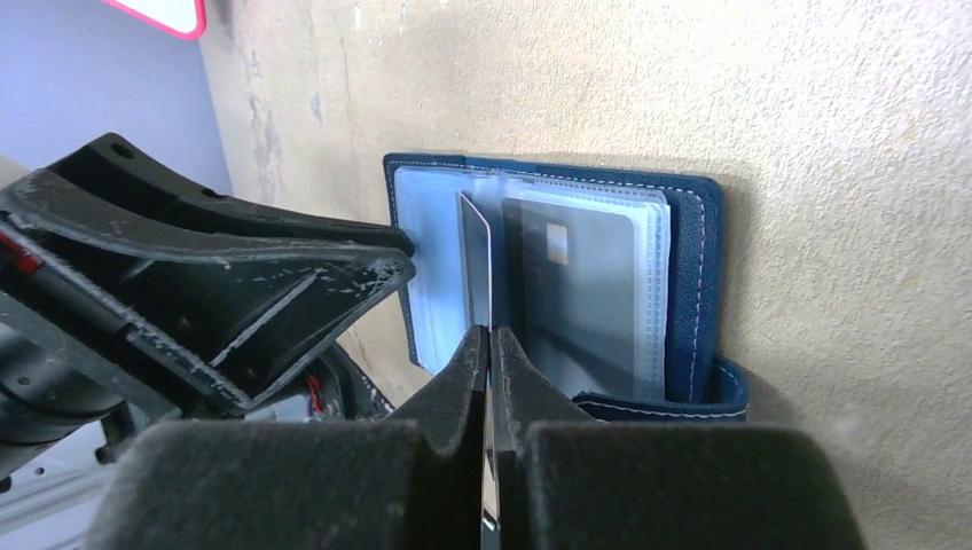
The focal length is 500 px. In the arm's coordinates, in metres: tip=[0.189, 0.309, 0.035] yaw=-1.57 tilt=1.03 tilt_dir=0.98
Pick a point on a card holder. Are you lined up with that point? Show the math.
Card holder: pixel (706, 390)
Where the gripper would land, going straight down: (535, 318)
Error right in the picture ≈ 0.058 m
Error up in the picture ≈ 0.003 m
Picture right, in the arm's axes = (cos(yaw), sin(yaw)) = (cos(-1.57), sin(-1.57)) = (0.001, -1.000)
Picture up, in the arm's axes = (-sin(yaw), cos(yaw)) = (1.000, 0.001)
Move = error right × picture right + error up × picture up = 0.058 × (0.001, -1.000) + 0.003 × (1.000, 0.001) = (0.003, -0.058) m
New position = tip + move = (0.189, 0.309) + (0.003, -0.058) = (0.192, 0.251) m
Distance to move = √(0.003² + (-0.058)²) = 0.058 m
Lined up (within 0.02 m)? 0.058 ≥ 0.02, so no
